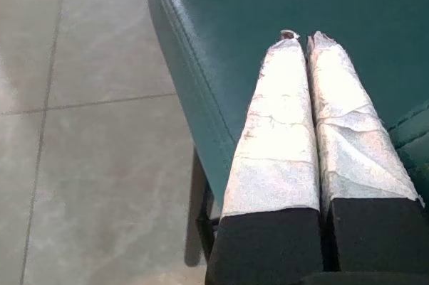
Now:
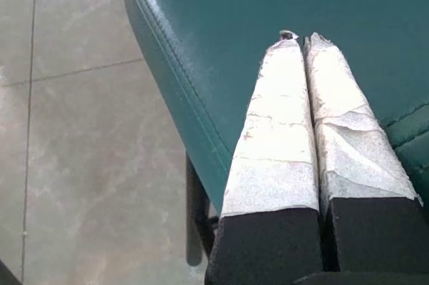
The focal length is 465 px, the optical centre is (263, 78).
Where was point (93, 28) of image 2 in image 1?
[117, 54]
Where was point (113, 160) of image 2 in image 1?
[126, 213]
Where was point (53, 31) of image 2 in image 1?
[75, 53]
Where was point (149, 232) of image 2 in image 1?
out of view
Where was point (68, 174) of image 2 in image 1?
[75, 225]
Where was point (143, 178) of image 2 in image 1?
[157, 239]
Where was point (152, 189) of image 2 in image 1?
[166, 253]
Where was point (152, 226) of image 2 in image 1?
out of view
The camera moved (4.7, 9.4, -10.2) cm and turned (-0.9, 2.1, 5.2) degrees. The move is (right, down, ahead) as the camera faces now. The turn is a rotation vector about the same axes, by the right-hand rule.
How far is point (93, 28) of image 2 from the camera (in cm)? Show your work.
In image 1: (117, 54)
Lens distortion: small
Without the rotation = (117, 54) rotated by (0.9, -2.1, -5.2) degrees = (96, 61)
Disparity in y = 61 - 28 = 33 px
Pixels from centre = 61 - 78 = -17 px
Depth = (focal length * move down - pixels from centre * move ahead) / disparity = (465 * 9.4 - (-17) * (-10.2)) / 33 = (4371 - 173.4) / 33 = 4197.6 / 33 = 127.2 cm
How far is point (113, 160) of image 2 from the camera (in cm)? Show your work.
In image 1: (126, 213)
Lens distortion: small
Without the rotation = (126, 213) rotated by (0.9, -2.1, -5.2) degrees = (121, 219)
Disparity in y = 219 - 160 = 59 px
Pixels from centre = 219 - 78 = 141 px
Depth = (focal length * move down - pixels from centre * move ahead) / disparity = (465 * 9.4 - 141 * (-10.2)) / 59 = (4371 - (-1438.2)) / 59 = 5809.2 / 59 = 98.5 cm
